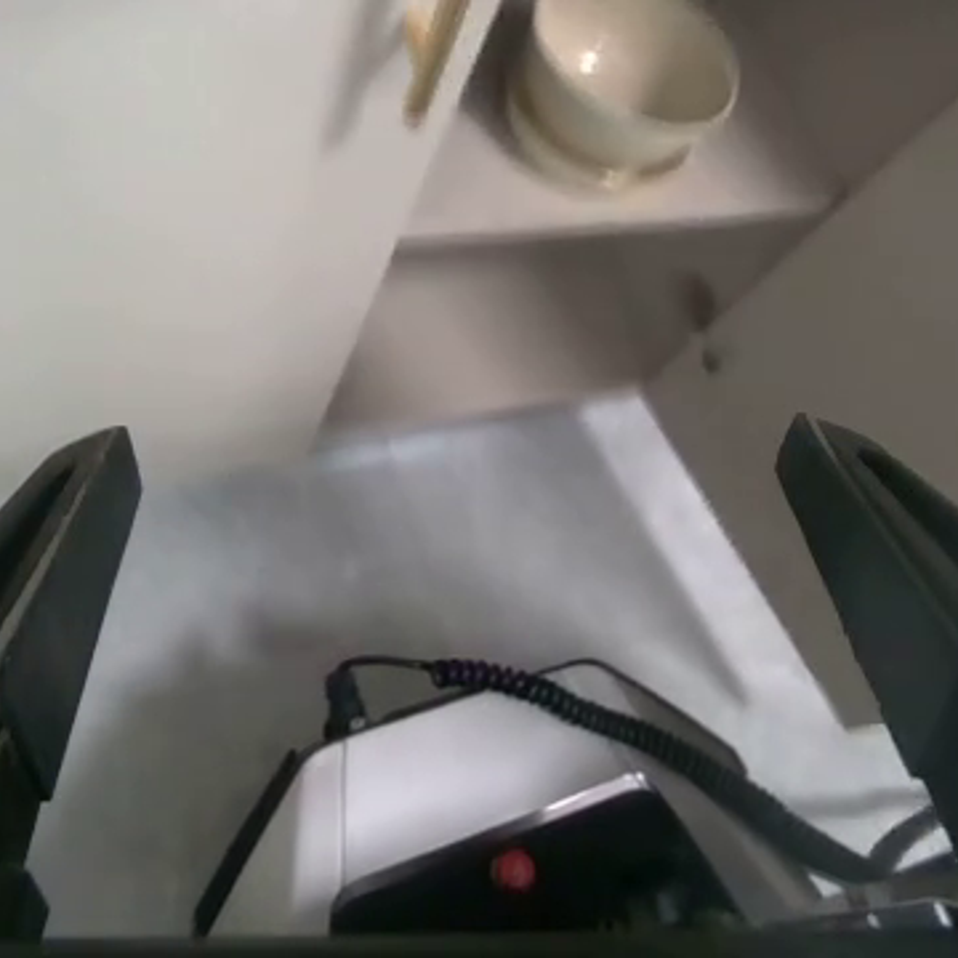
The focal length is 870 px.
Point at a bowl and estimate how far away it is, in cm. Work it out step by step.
Location: (663, 62)
Edges: (509, 93), (735, 93)
Size in pixels = 735 - 509 = 226 px
Real size ~ 16.1 cm
Distance from the camera = focal length * real size / size in pixels = 870 * 16.1 / 226 = 62.0 cm
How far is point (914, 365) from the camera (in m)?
0.676
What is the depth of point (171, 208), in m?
0.428
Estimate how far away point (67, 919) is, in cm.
70.0
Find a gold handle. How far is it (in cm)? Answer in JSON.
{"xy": [435, 43], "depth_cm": 34.8}
